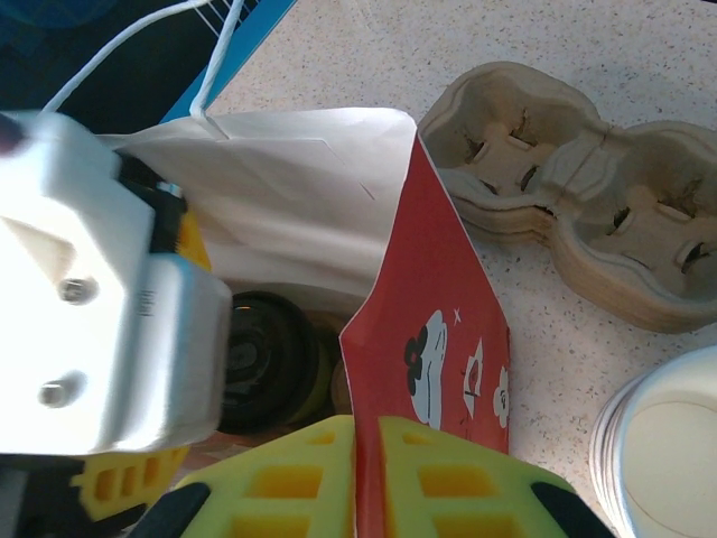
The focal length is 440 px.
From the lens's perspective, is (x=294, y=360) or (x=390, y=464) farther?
(x=294, y=360)

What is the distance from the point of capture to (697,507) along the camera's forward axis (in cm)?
20.5

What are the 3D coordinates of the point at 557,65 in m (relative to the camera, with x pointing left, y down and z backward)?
(-0.177, -0.187, -0.391)

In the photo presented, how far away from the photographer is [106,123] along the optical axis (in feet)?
1.835

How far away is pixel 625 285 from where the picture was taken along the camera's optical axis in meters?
0.229

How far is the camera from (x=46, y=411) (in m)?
0.081

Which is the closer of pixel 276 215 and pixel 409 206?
pixel 409 206

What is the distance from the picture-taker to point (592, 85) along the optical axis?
1.220ft

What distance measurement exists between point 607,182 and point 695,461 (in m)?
0.151

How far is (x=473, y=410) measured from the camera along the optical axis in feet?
0.634

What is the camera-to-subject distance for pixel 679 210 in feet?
0.883

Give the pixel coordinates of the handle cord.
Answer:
[208,83]

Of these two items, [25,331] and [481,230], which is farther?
[481,230]

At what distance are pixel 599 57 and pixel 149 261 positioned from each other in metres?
0.425

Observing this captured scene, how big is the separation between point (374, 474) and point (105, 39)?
606 millimetres

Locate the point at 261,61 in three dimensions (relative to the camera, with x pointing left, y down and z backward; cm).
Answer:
(12.4, -26.7, -54.8)

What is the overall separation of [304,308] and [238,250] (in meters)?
0.091

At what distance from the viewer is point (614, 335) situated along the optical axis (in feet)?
0.998
